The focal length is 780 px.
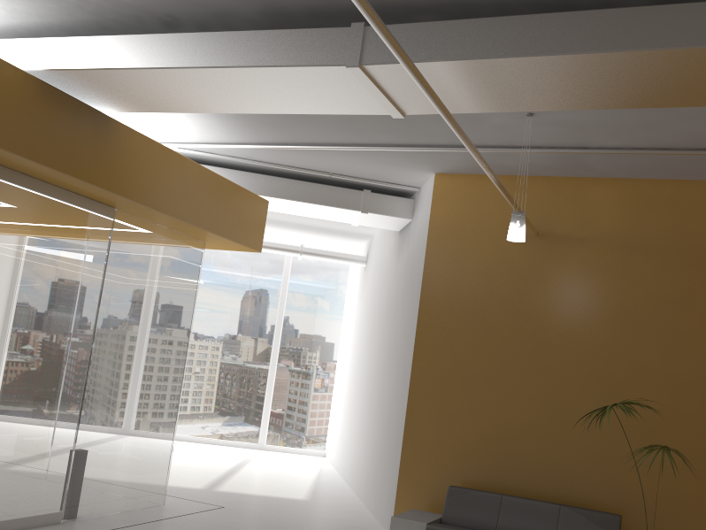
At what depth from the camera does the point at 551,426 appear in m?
8.84

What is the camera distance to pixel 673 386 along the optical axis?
8426 millimetres

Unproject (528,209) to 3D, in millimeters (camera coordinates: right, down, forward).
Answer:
(2115, -670, 9390)

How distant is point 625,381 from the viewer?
8.62m

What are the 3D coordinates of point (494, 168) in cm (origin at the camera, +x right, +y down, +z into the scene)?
(169, -115, 937)

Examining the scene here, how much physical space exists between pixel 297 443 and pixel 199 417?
7.23 feet

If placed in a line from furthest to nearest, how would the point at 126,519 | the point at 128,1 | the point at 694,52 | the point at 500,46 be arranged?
the point at 126,519 → the point at 128,1 → the point at 500,46 → the point at 694,52

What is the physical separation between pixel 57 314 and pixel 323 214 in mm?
4607

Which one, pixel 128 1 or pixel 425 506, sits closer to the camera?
pixel 128 1

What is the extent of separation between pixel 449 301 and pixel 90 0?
5.25 m

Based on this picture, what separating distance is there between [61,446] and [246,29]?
4538 millimetres

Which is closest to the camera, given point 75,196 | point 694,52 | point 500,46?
point 694,52

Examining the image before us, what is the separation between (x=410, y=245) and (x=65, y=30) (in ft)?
17.7

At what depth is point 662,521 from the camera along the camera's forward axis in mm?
8228

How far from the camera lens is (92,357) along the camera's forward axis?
829cm

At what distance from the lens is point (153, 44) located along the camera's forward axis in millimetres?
6325

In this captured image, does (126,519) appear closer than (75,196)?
No

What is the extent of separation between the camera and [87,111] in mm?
7309

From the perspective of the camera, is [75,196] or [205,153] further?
[205,153]

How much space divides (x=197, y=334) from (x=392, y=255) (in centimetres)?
656

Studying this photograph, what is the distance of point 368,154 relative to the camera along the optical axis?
31.2 ft

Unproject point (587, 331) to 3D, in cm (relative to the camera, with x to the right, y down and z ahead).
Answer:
(269, 76, 888)

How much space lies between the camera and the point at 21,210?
7.33m
